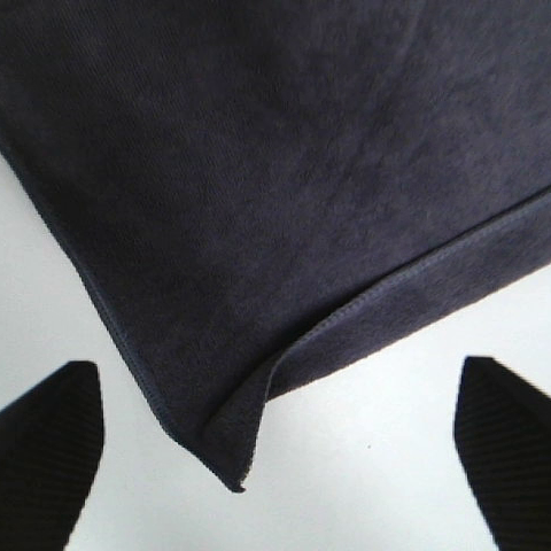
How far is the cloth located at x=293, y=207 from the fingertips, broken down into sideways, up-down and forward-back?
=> 0.8 centimeters to the right / 0.6 centimeters up / 12.5 centimeters forward
